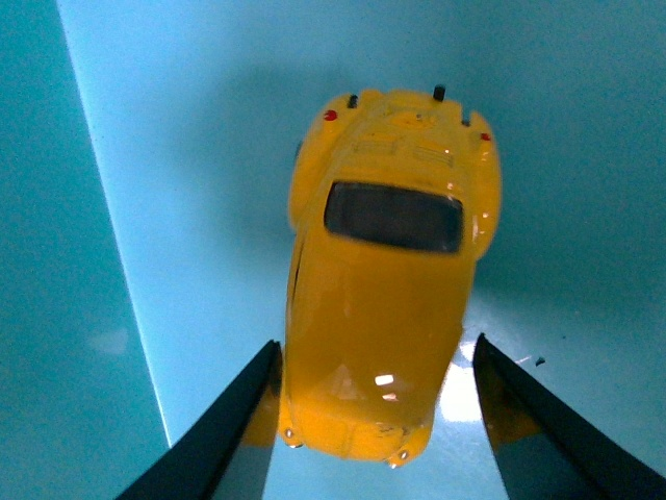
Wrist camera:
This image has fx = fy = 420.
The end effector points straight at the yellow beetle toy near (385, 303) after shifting 0.1 centimeters right and 2.1 centimeters up.
